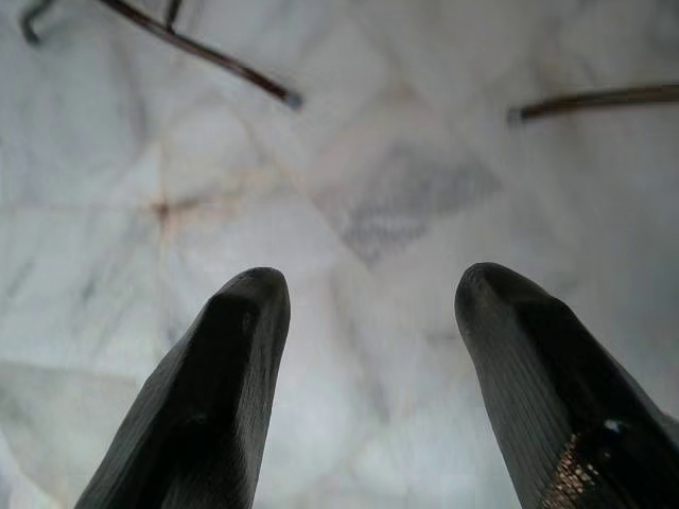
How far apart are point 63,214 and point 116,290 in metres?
0.210

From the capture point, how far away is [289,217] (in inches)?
31.32

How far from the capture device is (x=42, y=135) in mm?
925

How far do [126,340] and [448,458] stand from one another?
628 mm

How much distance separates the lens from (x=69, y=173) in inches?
35.42

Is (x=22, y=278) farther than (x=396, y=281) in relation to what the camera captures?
Yes

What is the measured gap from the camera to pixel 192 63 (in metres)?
0.864

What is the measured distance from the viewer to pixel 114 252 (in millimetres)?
860

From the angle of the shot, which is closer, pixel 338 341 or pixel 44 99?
pixel 338 341

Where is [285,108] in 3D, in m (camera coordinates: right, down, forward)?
(-0.111, -0.288, 0.831)

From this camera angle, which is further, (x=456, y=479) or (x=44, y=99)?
(x=44, y=99)

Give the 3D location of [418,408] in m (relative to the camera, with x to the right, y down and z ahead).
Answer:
(0.118, 0.238, 0.679)

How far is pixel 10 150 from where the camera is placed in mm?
944

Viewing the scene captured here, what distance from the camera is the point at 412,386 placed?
2.247 ft

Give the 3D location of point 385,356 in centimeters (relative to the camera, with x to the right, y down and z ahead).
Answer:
(6.9, 16.2, 70.2)

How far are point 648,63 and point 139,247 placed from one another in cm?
106.8

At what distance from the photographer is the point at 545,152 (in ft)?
2.699

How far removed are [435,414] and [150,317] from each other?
55.7 cm

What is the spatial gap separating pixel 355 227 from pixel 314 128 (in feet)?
0.711

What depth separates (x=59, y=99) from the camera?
92.2 cm

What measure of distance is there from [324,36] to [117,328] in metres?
0.705
